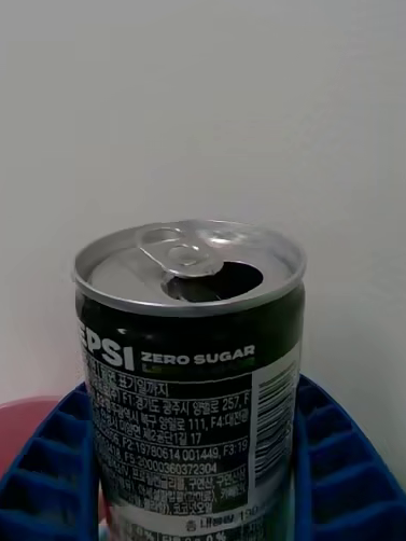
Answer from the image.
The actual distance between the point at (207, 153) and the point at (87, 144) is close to 7 centimetres.
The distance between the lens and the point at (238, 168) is 18 centimetres.
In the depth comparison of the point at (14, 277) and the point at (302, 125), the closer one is the point at (302, 125).
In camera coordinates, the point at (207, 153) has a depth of 19 centimetres.
